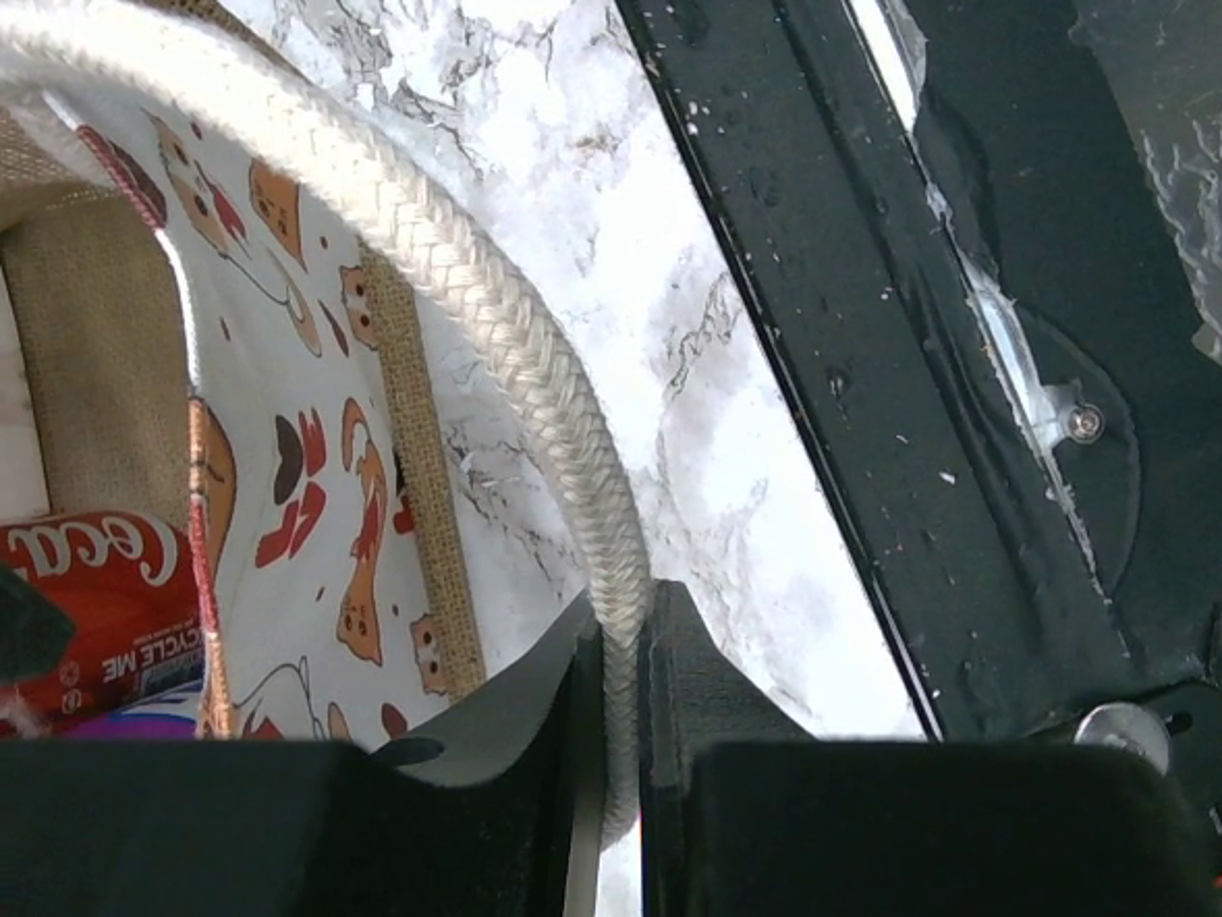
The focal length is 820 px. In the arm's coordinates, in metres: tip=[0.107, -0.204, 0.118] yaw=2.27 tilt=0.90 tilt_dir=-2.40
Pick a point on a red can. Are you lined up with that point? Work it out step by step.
Red can: at (113, 567)
Spot straight below the gripper: (665, 569)
Error right in the image: about -0.130 m
Error up in the image: about 0.005 m
Image right, in the arm's axes = (cos(yaw), sin(yaw)) = (cos(2.27), sin(2.27)) = (-0.644, 0.765)
Image up, in the arm's axes = (-sin(yaw), cos(yaw)) = (-0.765, -0.644)
Move = error right * image right + error up * image up = -0.130 * (-0.644, 0.765) + 0.005 * (-0.765, -0.644) = (0.080, -0.103) m
Goal = tip + move = (0.107, -0.204) + (0.080, -0.103) = (0.187, -0.307) m
Length of the move = sqrt(0.080^2 + (-0.103)^2) = 0.130 m
Lined up (within 0.02 m)? 0.130 >= 0.02, so no
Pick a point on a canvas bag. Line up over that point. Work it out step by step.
Canvas bag: at (293, 328)
Spot straight below the gripper: (665, 569)
Error right in the image: about -0.073 m
Error up in the image: about 0.056 m
Image right, in the arm's axes = (cos(yaw), sin(yaw)) = (cos(2.27), sin(2.27)) = (-0.644, 0.765)
Image up, in the arm's axes = (-sin(yaw), cos(yaw)) = (-0.765, -0.644)
Move = error right * image right + error up * image up = -0.073 * (-0.644, 0.765) + 0.056 * (-0.765, -0.644) = (0.004, -0.092) m
Goal = tip + move = (0.107, -0.204) + (0.004, -0.092) = (0.111, -0.296) m
Length of the move = sqrt(0.004^2 + (-0.092)^2) = 0.092 m
Lined up before the move (within 0.02 m)? 0.092 >= 0.02, so no
